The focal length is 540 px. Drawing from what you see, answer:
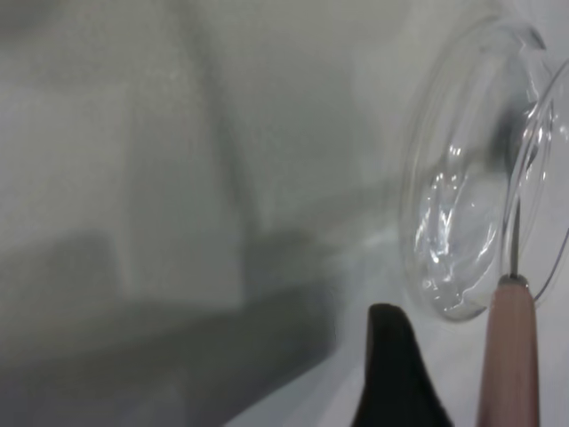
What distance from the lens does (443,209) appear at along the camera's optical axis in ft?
0.552

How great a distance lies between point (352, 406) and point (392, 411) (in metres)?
0.074

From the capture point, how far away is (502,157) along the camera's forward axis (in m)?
0.193

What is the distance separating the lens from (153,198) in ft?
0.283

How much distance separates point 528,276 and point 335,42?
0.178m

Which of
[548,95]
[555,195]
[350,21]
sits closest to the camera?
[350,21]

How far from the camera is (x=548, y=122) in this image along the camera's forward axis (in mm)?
224

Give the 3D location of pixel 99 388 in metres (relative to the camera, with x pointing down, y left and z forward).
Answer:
(0.027, 0.030, 0.087)

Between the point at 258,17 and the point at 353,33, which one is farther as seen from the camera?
the point at 353,33

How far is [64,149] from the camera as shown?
74 mm

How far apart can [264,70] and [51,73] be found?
4.0 cm

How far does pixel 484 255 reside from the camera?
0.202m

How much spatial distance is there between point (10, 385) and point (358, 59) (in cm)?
9.1

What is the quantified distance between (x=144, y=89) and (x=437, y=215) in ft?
0.360

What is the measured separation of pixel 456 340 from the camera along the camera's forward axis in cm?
19.9

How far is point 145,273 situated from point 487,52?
0.432 ft

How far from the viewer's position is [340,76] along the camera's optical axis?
4.61 inches

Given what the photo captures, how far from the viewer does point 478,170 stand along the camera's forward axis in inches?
7.12

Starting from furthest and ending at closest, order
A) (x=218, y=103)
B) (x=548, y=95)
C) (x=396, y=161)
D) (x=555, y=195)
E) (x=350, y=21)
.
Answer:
(x=555, y=195)
(x=548, y=95)
(x=396, y=161)
(x=350, y=21)
(x=218, y=103)

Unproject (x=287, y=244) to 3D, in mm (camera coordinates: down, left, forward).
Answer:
(5, 1, 115)

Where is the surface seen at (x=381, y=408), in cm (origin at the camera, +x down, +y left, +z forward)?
(2.9, -1.4, 8.3)

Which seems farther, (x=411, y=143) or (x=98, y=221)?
(x=411, y=143)
